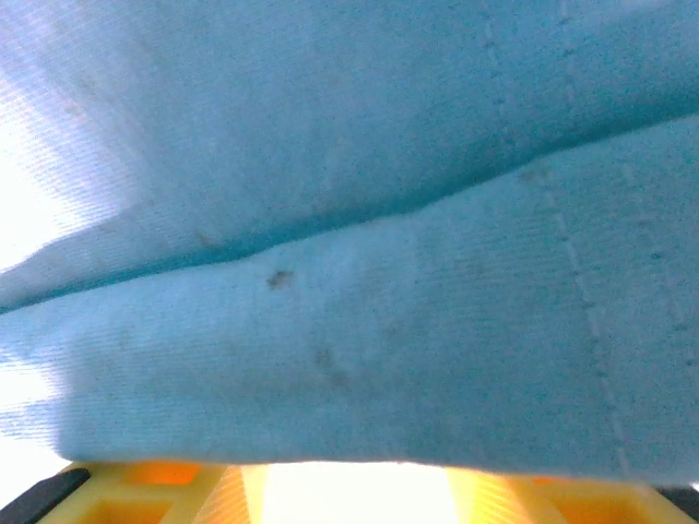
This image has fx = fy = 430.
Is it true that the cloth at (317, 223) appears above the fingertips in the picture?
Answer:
Yes.
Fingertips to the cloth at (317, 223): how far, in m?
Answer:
Approximately 0.053 metres.
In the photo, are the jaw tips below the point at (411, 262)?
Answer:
Yes.
